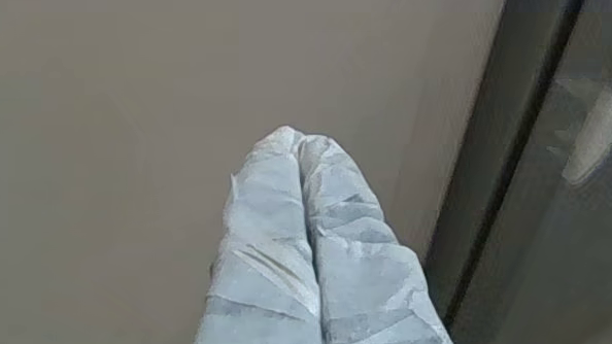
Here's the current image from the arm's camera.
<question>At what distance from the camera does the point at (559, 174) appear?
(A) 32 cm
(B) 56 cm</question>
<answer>(B) 56 cm</answer>
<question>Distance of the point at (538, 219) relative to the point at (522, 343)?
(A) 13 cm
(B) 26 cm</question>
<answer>(B) 26 cm</answer>
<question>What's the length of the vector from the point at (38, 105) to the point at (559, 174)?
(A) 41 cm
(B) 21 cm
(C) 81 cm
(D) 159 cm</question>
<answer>(A) 41 cm</answer>
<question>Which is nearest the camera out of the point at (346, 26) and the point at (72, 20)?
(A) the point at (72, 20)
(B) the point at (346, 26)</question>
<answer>(A) the point at (72, 20)</answer>
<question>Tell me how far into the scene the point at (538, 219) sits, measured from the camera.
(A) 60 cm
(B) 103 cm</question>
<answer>(A) 60 cm</answer>
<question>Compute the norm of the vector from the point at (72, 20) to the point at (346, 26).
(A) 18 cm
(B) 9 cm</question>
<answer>(A) 18 cm</answer>
